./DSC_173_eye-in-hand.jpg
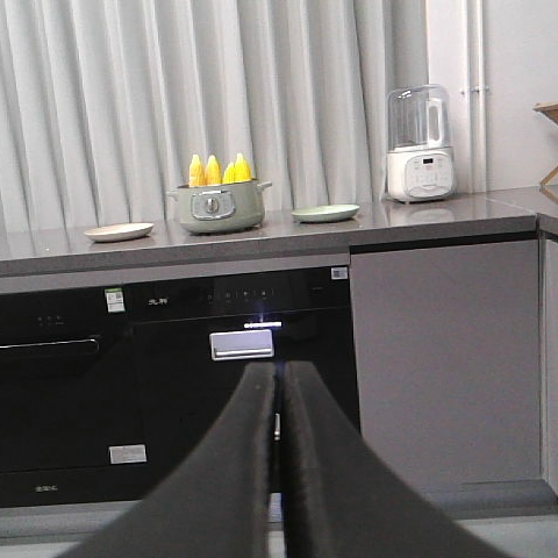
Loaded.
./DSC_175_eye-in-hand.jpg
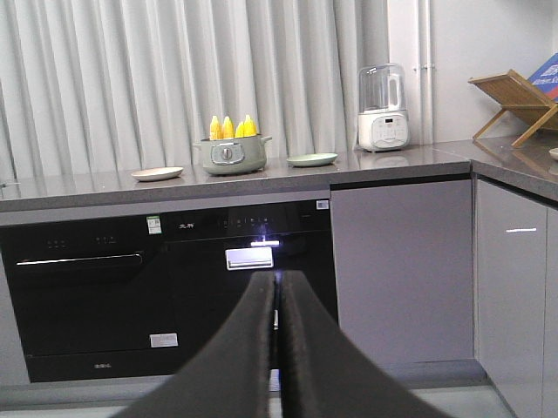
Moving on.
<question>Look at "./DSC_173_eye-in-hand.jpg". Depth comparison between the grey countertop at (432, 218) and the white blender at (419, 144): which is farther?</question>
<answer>The white blender</answer>
